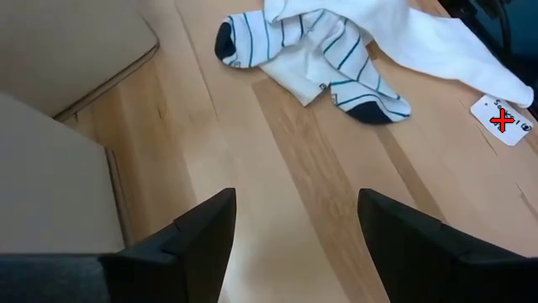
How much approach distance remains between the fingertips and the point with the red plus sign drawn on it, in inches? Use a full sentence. Along the gripper's pointing direction, the point with the red plus sign drawn on it lies ahead of the fingertips by 5.9 in.
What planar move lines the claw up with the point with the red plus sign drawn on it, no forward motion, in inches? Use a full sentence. To center the point with the red plus sign drawn on it on the tool axis, the gripper moves 8.0 in to the right and 0.0 in up.
